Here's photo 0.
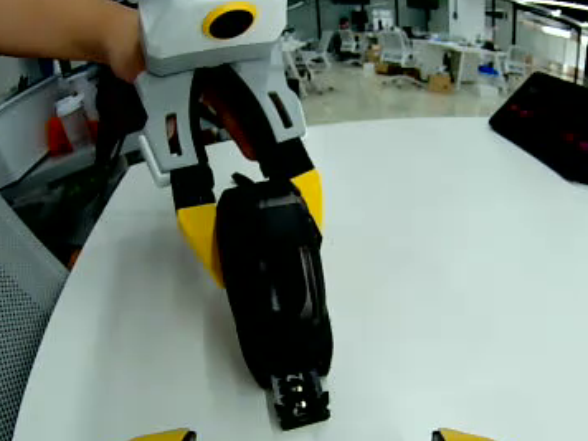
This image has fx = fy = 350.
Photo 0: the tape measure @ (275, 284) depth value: 146 mm
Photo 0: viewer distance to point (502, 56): 3698 mm
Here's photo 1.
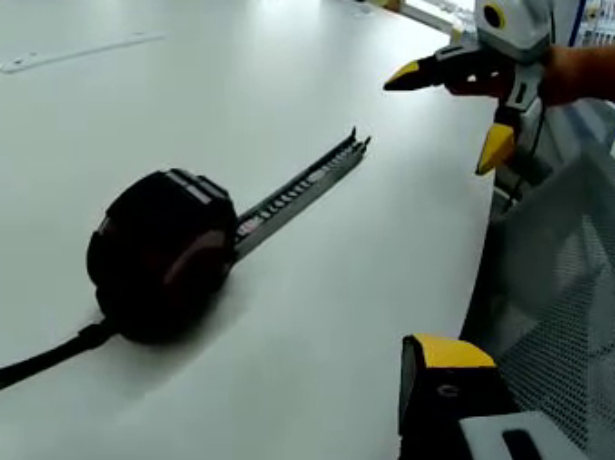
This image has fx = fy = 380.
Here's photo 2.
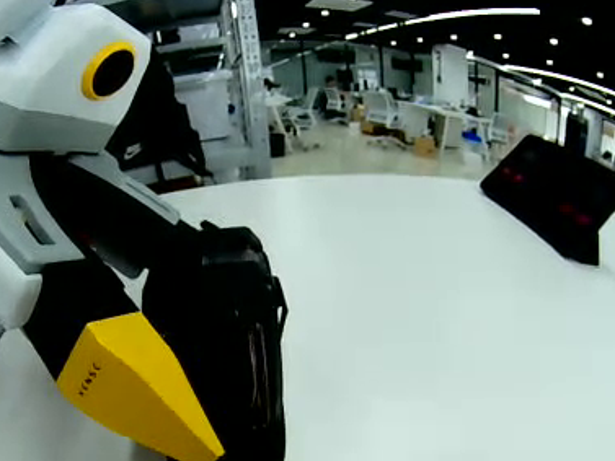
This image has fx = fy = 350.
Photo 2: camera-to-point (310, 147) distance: 3870 mm
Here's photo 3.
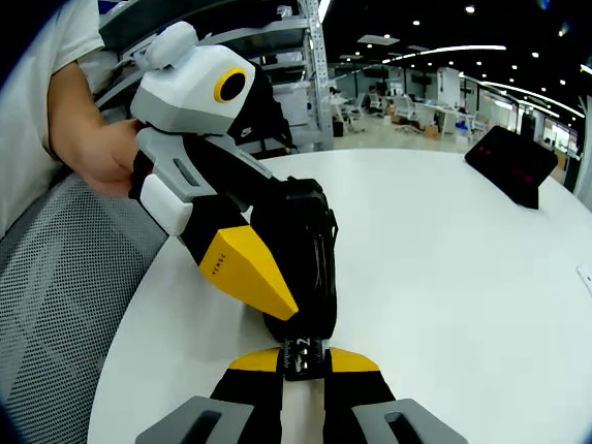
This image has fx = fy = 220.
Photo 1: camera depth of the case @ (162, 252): 162 mm
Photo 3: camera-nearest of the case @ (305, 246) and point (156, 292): the case @ (305, 246)
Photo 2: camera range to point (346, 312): 222 mm
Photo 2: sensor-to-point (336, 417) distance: 146 mm
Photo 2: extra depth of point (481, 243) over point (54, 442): 227 mm
